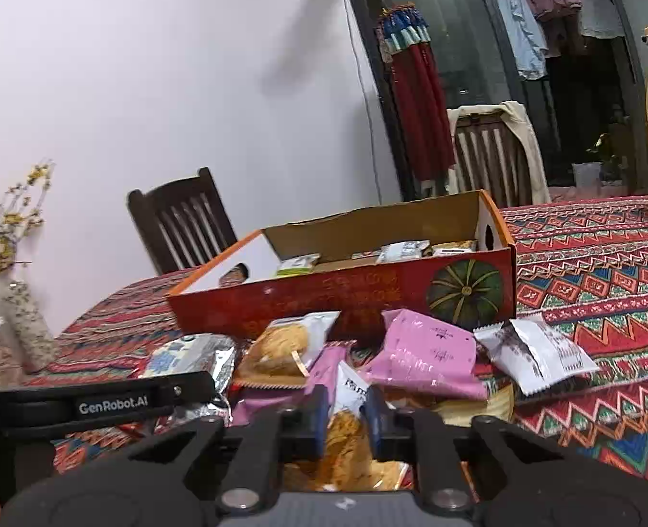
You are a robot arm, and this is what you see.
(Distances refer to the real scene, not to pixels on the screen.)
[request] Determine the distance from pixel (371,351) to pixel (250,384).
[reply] 10.4 cm
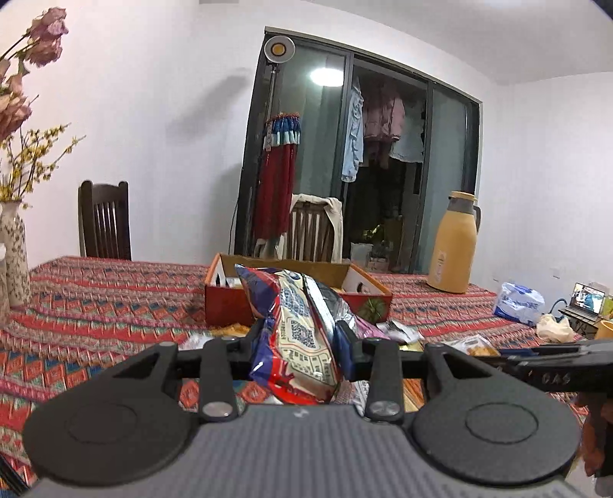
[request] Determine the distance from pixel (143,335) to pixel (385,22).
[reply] 291.1 cm
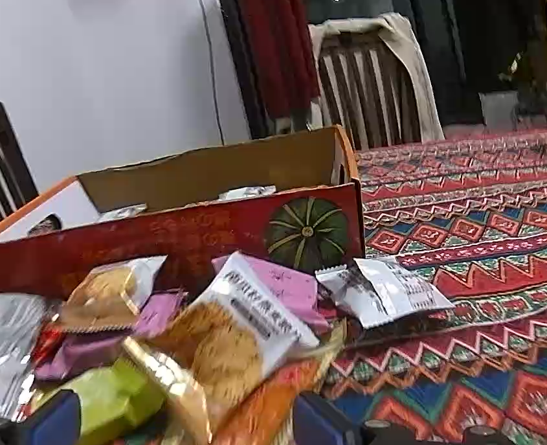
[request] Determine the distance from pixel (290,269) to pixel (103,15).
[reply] 182.6 cm
